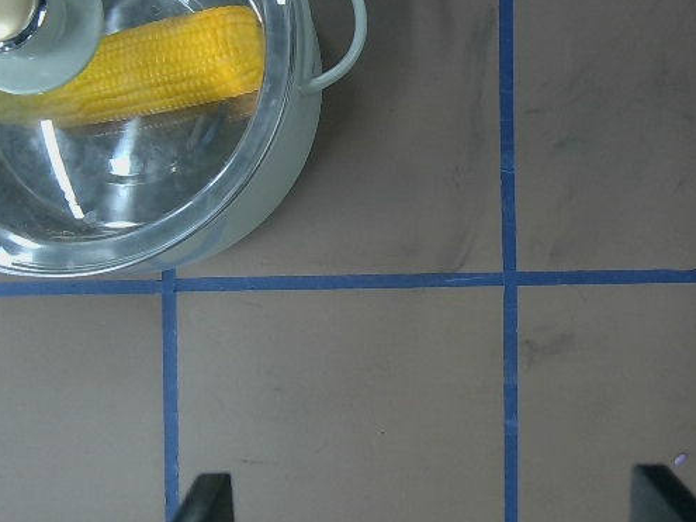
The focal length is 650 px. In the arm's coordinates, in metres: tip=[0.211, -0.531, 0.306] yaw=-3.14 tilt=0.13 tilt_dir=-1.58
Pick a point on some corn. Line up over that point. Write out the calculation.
Corn: pixel (201, 58)
Where the gripper would land: (397, 338)
Offset right in the image ≈ -0.110 m
Offset up in the image ≈ 0.172 m
Image right, in the arm's axes = (cos(yaw), sin(yaw)) = (cos(-3.14), sin(-3.14)) = (-1.000, -0.002)
Image up, in the arm's axes = (-sin(yaw), cos(yaw)) = (0.002, -1.000)
Move = offset right × image right + offset up × image up = -0.110 × (-1.000, -0.002) + 0.172 × (0.002, -1.000) = (0.110, -0.172) m
New position = tip + move = (0.211, -0.531) + (0.110, -0.172) = (0.321, -0.703) m
Distance to move = √(0.110² + (-0.172)²) = 0.204 m
Lined up before moving (within 0.02 m)? 0.204 ≥ 0.02, so no
